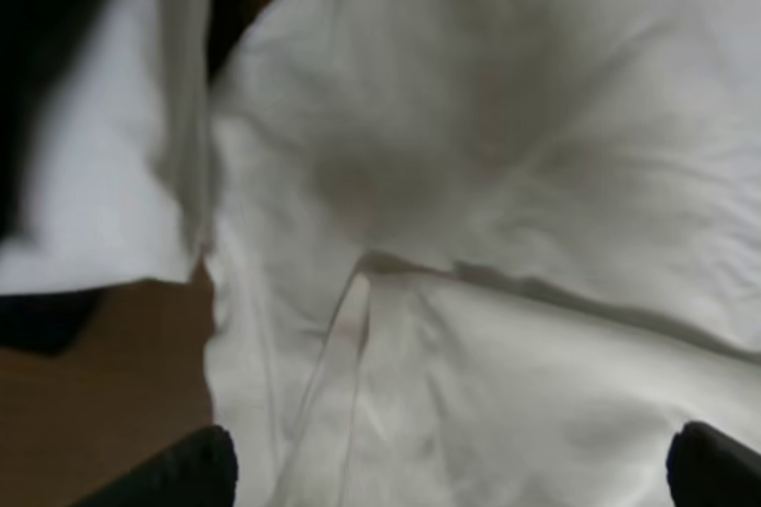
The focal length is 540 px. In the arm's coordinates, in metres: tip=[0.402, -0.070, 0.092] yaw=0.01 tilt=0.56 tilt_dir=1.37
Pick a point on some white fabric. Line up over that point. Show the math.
White fabric: pixel (660, 140)
Going straight down, the gripper lands at: (415, 378)
Error right in the picture ≈ 0.094 m
Error up in the picture ≈ 0.090 m
Picture right, in the arm's axes = (cos(yaw), sin(yaw)) = (cos(0.01), sin(0.01)) = (1.000, 0.010)
Picture up, in the arm's axes = (-sin(yaw), cos(yaw)) = (-0.010, 1.000)
Move = error right * picture right + error up * picture up = 0.094 * (1.000, 0.010) + 0.090 * (-0.010, 1.000) = (0.093, 0.091) m
Goal = tip + move = (0.402, -0.070) + (0.093, 0.091) = (0.495, 0.021) m
Length of the move = sqrt(0.093^2 + 0.091^2) = 0.130 m
Lined up already (within 0.02 m)? 0.130 >= 0.02, so no
